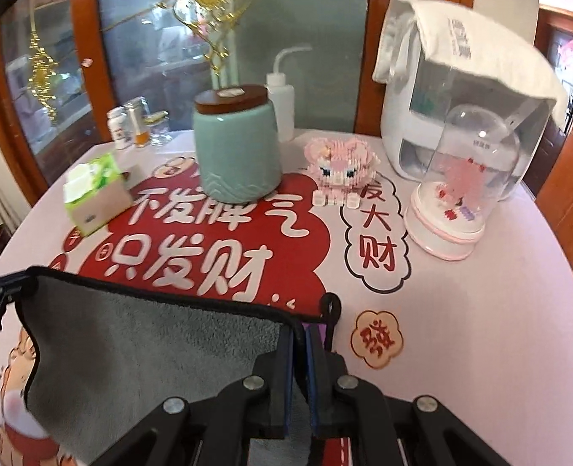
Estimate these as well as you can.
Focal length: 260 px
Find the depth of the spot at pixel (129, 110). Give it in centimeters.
~44.4 centimeters
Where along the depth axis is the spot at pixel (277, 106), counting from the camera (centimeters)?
~40.8 centimeters
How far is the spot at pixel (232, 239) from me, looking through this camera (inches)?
~11.6 inches
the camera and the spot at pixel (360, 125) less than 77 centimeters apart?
yes
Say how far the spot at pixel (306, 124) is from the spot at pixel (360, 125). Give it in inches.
~4.8 inches
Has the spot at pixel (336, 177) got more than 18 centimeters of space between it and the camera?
yes
